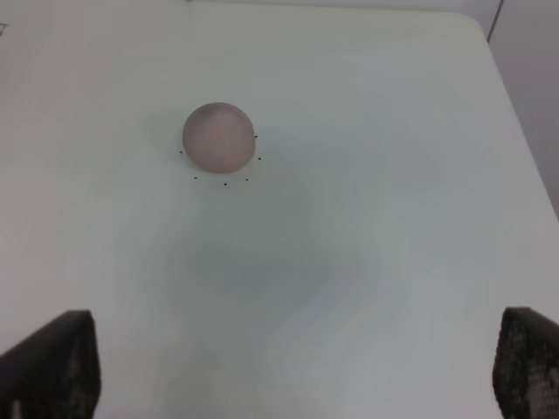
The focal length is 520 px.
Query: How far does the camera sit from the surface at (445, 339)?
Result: 39.5 centimeters
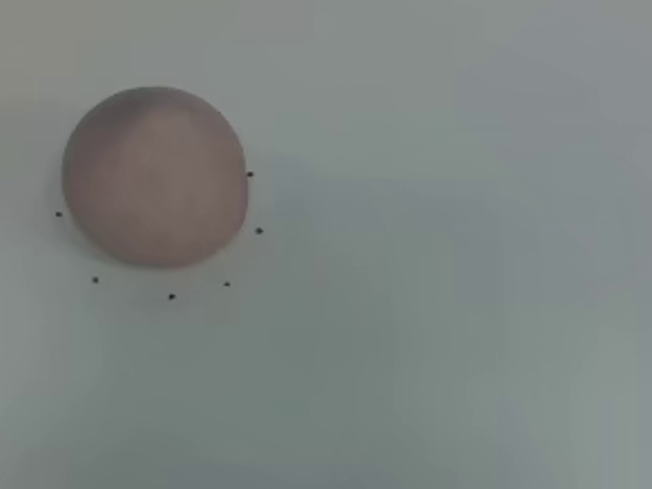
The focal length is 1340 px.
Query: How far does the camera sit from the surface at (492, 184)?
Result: 53.5 centimeters
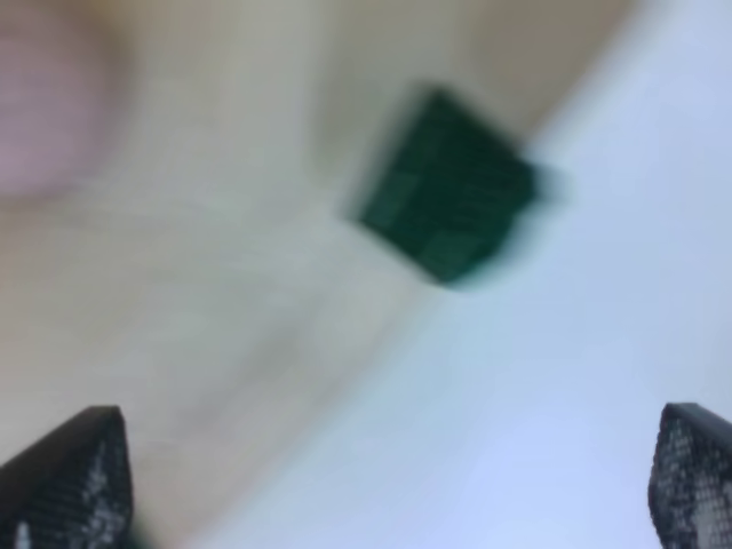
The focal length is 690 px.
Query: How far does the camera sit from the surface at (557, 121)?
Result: 24.0 centimeters
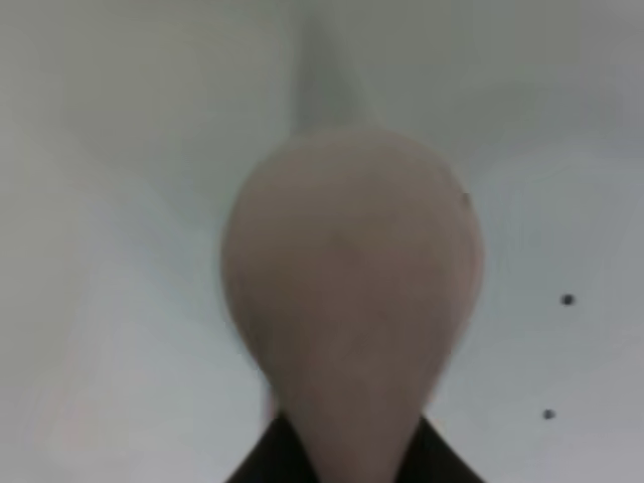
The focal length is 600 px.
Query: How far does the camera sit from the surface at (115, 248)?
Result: 16.9 centimeters
